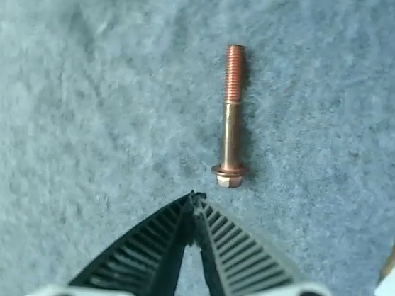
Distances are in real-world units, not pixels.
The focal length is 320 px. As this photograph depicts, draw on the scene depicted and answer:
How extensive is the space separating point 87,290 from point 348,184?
0.143m

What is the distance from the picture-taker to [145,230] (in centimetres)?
10.6

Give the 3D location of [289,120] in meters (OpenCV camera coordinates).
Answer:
(0.049, -0.015, 0.169)

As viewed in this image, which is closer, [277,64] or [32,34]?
[277,64]

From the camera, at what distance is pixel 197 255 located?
215mm

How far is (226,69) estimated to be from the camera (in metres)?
0.167

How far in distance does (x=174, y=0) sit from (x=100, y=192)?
0.433 ft

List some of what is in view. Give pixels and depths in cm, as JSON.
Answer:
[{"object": "copper bolt", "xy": [229, 119], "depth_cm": 17.0}]

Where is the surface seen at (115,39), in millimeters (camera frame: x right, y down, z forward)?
(-46, -61, 184)

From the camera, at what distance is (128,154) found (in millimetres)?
206

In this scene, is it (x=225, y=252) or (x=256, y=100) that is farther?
(x=256, y=100)

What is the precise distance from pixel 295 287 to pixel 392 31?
12.8 centimetres

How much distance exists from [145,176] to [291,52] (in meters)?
0.115

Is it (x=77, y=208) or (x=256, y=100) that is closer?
(x=256, y=100)

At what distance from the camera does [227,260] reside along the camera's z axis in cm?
9.3

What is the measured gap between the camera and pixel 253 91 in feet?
0.557

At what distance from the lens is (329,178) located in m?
0.172

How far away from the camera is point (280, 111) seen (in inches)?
6.65
